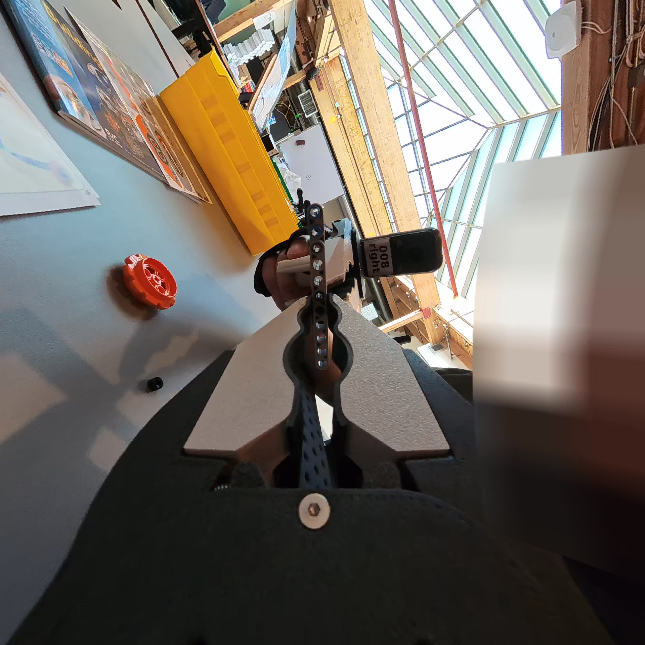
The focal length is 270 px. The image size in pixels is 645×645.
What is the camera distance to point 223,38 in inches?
180.19

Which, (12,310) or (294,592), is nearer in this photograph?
(294,592)

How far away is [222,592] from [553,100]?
6652 mm

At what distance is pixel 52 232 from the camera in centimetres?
13.9

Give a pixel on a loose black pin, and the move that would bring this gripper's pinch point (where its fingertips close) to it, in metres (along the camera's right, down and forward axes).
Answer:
(155, 382), offset (-0.097, 0.049, 0.006)

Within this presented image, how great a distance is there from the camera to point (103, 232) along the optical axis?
0.566ft

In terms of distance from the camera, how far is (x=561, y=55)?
1.830 metres

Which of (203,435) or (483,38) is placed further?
(483,38)

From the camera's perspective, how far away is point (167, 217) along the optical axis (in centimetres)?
26.3

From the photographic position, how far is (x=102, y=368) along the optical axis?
0.436ft

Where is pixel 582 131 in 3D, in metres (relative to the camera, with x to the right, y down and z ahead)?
(1.898, -1.391, 1.974)

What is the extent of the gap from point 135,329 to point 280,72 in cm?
144.8

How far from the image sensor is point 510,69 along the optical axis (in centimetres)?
462.6

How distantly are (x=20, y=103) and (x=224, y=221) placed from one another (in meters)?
0.287

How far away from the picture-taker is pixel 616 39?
1.692m

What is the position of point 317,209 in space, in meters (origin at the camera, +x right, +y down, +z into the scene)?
(-0.002, -0.051, 0.122)

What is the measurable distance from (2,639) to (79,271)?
0.458 ft

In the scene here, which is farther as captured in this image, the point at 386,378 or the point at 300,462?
the point at 300,462

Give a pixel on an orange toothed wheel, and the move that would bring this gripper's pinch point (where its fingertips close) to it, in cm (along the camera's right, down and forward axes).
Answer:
[150,282], offset (-10.9, -1.1, 2.0)
